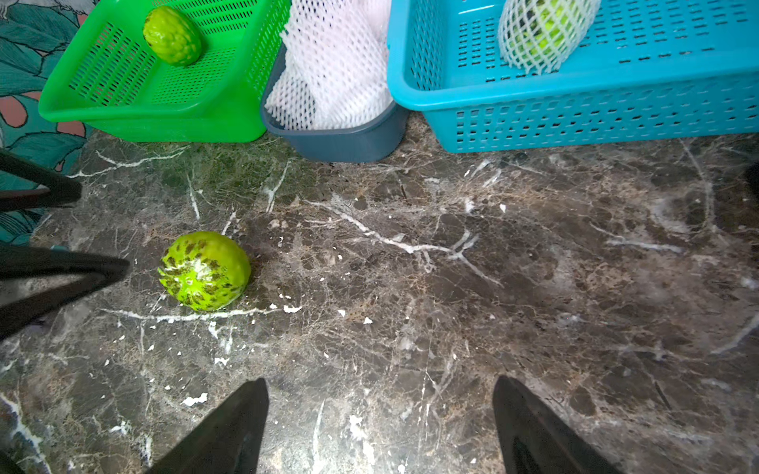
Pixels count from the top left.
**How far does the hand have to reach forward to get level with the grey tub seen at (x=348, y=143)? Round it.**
about 9 inches

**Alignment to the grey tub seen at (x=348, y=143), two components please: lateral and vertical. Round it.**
left: 1 inch, up: 2 inches

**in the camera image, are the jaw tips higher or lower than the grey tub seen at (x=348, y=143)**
lower

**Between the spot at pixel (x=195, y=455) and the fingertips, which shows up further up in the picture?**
the fingertips

